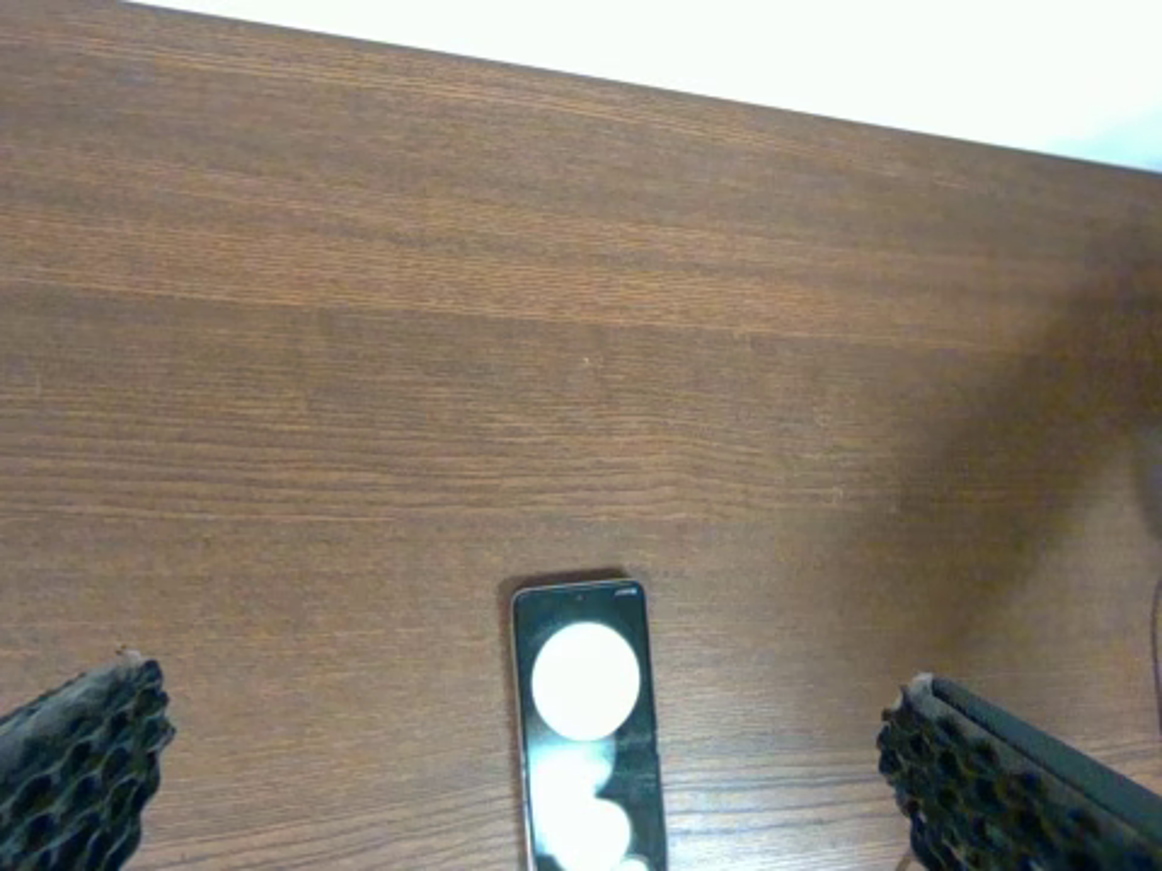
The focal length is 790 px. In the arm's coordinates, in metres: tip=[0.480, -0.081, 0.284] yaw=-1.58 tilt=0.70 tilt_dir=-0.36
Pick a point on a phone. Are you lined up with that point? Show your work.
Phone: pixel (582, 625)
Going straight down, the gripper lands at: (365, 621)
Error right in the image ≈ 0.106 m
Error up in the image ≈ -0.001 m
Image right, in the arm's axes = (cos(yaw), sin(yaw)) = (cos(-1.58), sin(-1.58)) = (-0.009, -1.000)
Image up, in the arm's axes = (-sin(yaw), cos(yaw)) = (1.000, -0.009)
Move = error right * image right + error up * image up = 0.106 * (-0.009, -1.000) + (-0.001) * (1.000, -0.009) = (-0.002, -0.106) m
New position = tip + move = (0.480, -0.081) + (-0.002, -0.106) = (0.478, -0.187) m
Distance to move = sqrt((-0.002)^2 + (-0.106)^2) = 0.106 m
Lined up (within 0.02 m)? 0.106 >= 0.02, so no
